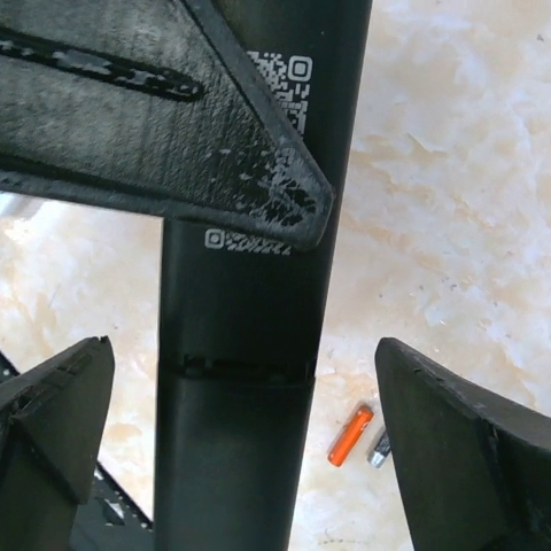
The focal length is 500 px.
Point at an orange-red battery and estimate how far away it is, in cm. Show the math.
Position in the image: (363, 413)
Endpoints: (331, 464), (368, 408)
Span in the image = sqrt((368 - 331)^2 + (464 - 408)^2) = 67 px
Physical span ≈ 4.4 cm
Depth = focal length * physical span / span in the image = 500 * 4.4 / 67 = 32.8 cm
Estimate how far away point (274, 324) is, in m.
0.115
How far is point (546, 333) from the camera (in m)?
0.308
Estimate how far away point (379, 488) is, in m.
0.331
